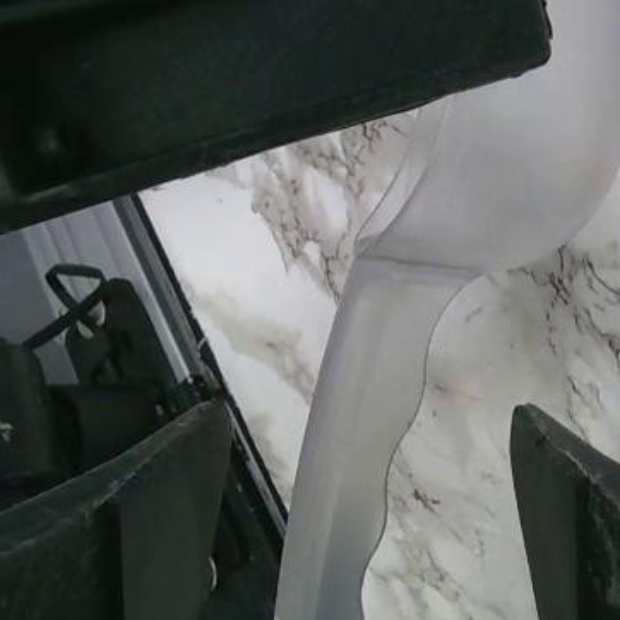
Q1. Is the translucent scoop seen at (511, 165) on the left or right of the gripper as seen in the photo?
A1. right

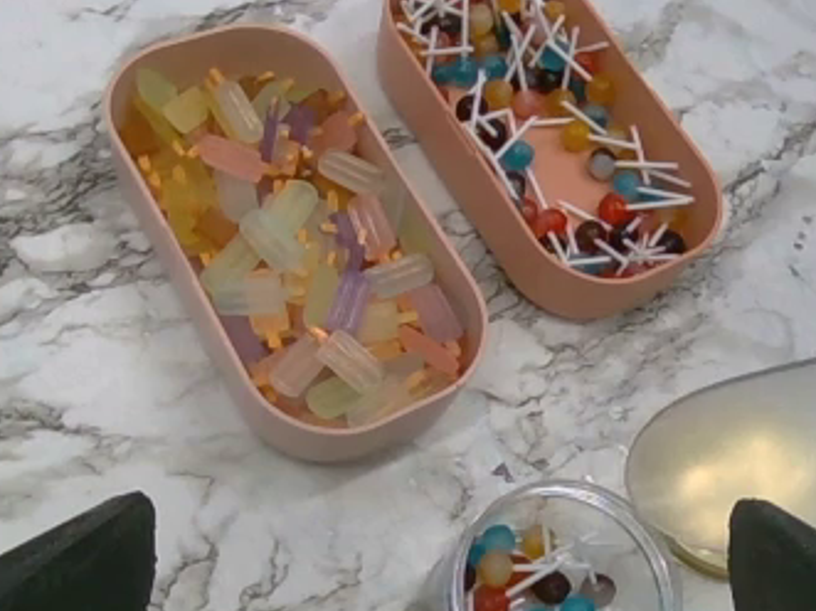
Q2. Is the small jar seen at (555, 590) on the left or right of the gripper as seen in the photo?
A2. right

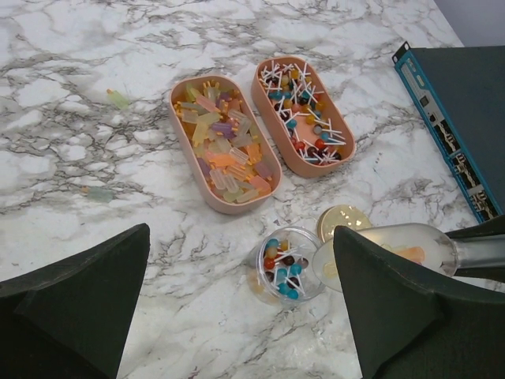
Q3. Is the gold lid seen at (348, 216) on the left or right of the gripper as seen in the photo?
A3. right

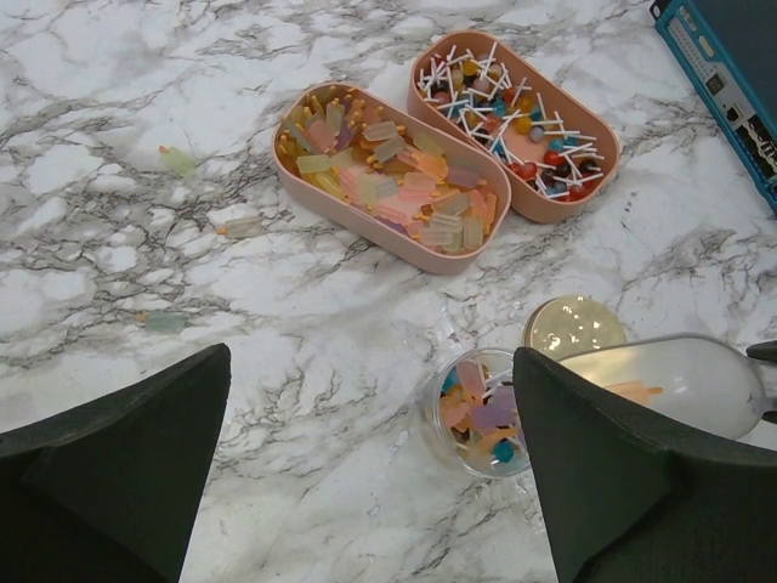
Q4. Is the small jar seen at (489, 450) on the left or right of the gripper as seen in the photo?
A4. right

